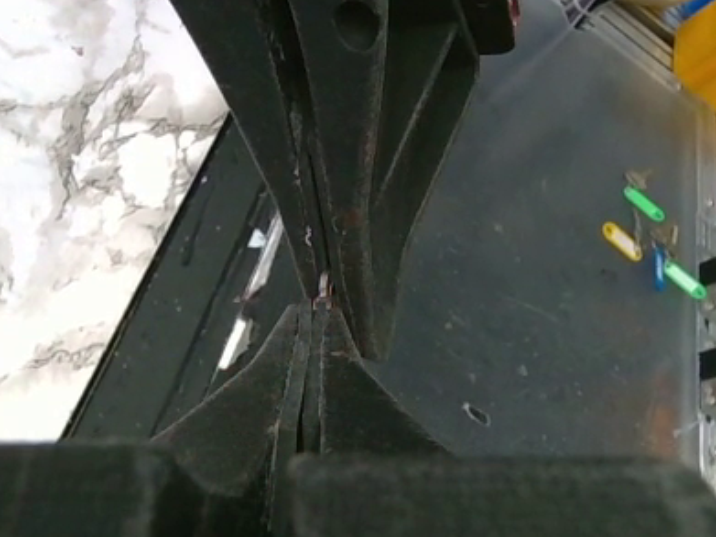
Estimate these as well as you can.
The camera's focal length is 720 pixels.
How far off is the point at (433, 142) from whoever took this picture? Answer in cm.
About 17.7 cm

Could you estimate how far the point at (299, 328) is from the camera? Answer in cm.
About 13.3 cm

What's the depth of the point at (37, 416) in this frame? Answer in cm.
About 38.6 cm

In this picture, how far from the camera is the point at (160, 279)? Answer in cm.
About 45.1 cm

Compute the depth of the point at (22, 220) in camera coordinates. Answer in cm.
About 41.9 cm

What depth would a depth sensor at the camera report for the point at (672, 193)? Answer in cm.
About 80.2 cm

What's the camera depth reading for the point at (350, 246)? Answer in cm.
About 15.1 cm

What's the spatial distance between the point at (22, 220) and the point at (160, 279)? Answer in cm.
About 8.8 cm

